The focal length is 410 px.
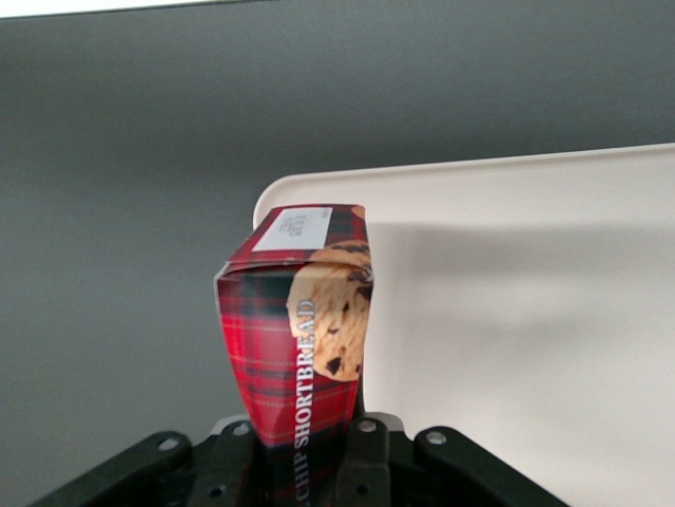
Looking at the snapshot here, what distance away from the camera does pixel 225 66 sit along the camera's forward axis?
0.317 meters

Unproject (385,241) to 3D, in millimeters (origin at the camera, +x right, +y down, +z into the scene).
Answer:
(34, -13, 309)

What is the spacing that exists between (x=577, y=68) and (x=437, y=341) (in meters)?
0.217

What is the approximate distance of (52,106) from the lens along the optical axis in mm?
344

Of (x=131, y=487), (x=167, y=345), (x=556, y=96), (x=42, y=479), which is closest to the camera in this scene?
(x=131, y=487)

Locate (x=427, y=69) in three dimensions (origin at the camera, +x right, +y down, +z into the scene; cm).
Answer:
(6.3, -13.7, 29.4)

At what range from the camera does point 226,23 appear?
0.313 m

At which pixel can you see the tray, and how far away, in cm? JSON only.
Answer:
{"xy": [527, 297], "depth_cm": 30.2}

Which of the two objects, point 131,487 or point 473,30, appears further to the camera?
point 473,30

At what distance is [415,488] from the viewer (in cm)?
10.5

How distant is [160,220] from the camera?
342 millimetres

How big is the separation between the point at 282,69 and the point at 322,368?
0.274 meters

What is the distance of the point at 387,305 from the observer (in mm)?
318

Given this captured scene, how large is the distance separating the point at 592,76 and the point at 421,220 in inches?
5.92

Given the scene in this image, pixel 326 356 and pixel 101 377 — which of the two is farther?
pixel 101 377

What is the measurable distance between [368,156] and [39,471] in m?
0.435

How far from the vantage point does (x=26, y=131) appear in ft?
1.151

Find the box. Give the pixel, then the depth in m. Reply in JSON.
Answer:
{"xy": [297, 338], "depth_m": 0.095}

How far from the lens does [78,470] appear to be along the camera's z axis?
0.396 m
